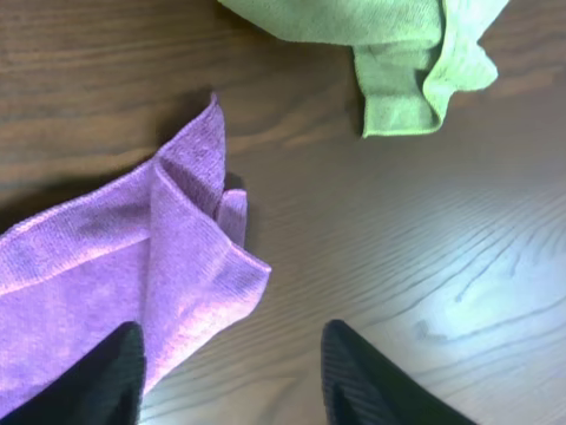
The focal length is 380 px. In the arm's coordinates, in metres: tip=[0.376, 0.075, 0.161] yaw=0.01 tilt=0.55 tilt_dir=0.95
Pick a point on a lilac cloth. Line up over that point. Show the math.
Lilac cloth: at (130, 254)
Spot straight below the gripper: (147, 271)
Gap right in the picture ≈ -0.009 m
Gap up in the picture ≈ 0.008 m
Picture right, in the arm's axes = (cos(yaw), sin(yaw)) = (cos(0.01), sin(0.01)) = (1.000, 0.010)
Picture up, in the arm's axes = (-sin(yaw), cos(yaw)) = (-0.010, 1.000)
Move = gap right × picture right + gap up × picture up = -0.009 × (1.000, 0.010) + 0.008 × (-0.010, 1.000) = (-0.009, 0.008) m
New position = tip + move = (0.376, 0.075) + (-0.009, 0.008) = (0.367, 0.083) m
Length of the move = √((-0.009)² + 0.008²) = 0.012 m
Lined up before the move (within 0.02 m)? 0.012 < 0.02, so yes
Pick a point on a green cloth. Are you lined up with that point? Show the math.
Green cloth: at (421, 59)
Spot straight below the gripper: (147, 271)
Gap right in the picture ≈ 0.209 m
Gap up in the picture ≈ 0.155 m
Picture right, in the arm's axes = (cos(yaw), sin(yaw)) = (cos(0.01), sin(0.01)) = (1.000, 0.010)
Picture up, in the arm's axes = (-sin(yaw), cos(yaw)) = (-0.010, 1.000)
Move = gap right × picture right + gap up × picture up = 0.209 × (1.000, 0.010) + 0.155 × (-0.010, 1.000) = (0.207, 0.157) m
New position = tip + move = (0.376, 0.075) + (0.207, 0.157) = (0.583, 0.232) m
Length of the move = √(0.207² + 0.157²) = 0.260 m
Lined up (within 0.02 m)? 0.260 ≥ 0.02, so no
